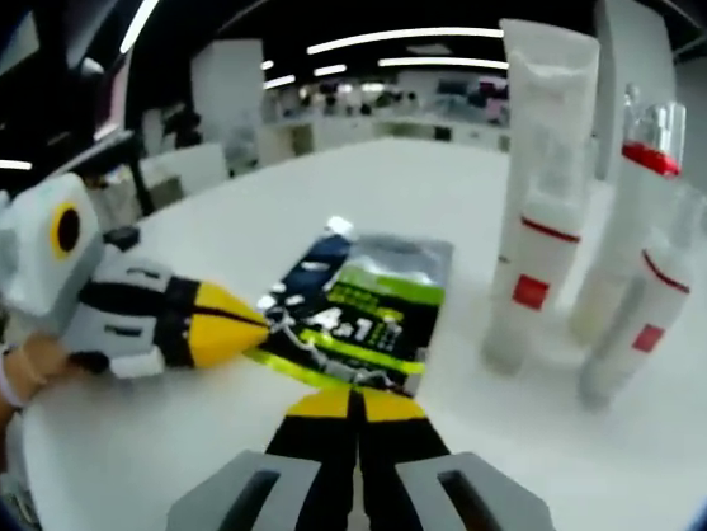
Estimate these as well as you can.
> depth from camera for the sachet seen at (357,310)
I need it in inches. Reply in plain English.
The distance between the lens and the sachet seen at (357,310) is 7.1 inches.
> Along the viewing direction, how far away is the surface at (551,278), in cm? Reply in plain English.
The surface at (551,278) lies at roughly 9.1 centimetres from the camera.
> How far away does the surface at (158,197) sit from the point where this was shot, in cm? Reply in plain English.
Along the camera's viewing axis, the surface at (158,197) is 133.2 centimetres out.
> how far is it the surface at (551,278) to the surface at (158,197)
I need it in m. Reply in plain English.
distance from the surface at (551,278) to the surface at (158,197) is roughly 1.861 metres
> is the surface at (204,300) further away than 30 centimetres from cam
No
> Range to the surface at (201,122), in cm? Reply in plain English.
Looking through the camera, the surface at (201,122) is about 341.3 centimetres away.
